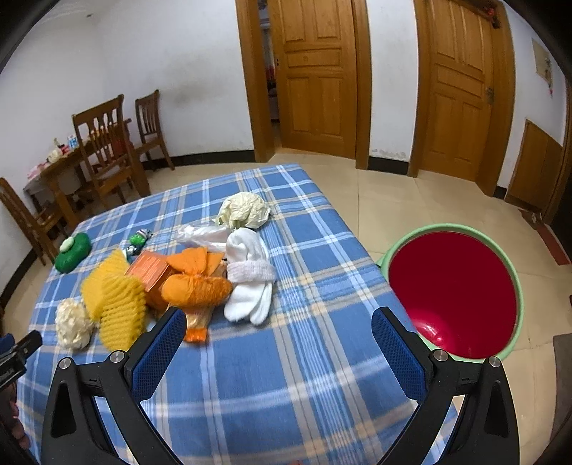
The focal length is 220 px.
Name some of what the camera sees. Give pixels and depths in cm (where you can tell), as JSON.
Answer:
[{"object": "orange bag", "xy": [197, 288], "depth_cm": 16.4}, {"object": "green flower-shaped container", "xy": [73, 251]}, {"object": "red-lined green bin", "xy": [454, 293], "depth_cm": 33.0}, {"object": "orange box", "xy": [150, 268], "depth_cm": 18.7}, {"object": "cream crumpled wad", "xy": [72, 326]}, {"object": "blue plaid tablecloth", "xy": [286, 358], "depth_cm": 15.9}]

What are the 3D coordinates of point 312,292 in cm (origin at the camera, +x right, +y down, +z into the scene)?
(3.0, 4.6, 20.4)

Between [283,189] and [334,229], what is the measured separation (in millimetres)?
131

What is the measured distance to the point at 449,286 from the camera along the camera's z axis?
1.099 ft

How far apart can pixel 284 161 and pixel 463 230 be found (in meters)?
1.778

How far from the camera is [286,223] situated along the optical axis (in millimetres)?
288

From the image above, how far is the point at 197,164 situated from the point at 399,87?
1996mm

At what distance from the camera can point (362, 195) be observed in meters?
1.369

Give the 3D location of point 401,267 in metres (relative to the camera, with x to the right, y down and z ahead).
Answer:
(0.194, 0.036, 0.319)

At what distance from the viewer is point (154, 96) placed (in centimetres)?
153.5

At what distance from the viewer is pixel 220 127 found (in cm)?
175.4

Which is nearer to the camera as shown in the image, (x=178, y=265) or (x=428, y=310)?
(x=178, y=265)

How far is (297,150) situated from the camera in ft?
6.804

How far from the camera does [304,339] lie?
0.557 feet

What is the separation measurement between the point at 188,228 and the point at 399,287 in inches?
14.54

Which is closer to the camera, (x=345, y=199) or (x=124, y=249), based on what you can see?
(x=124, y=249)

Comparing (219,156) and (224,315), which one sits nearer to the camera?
(224,315)

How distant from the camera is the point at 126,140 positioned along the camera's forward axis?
3.671ft
